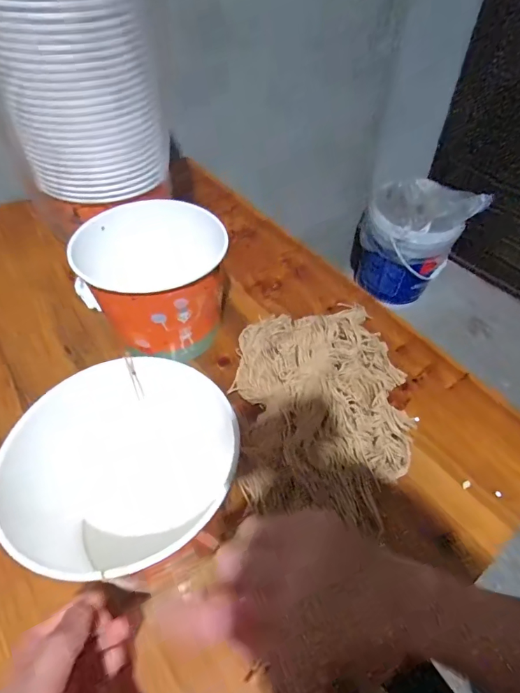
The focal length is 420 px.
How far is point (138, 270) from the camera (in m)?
0.432
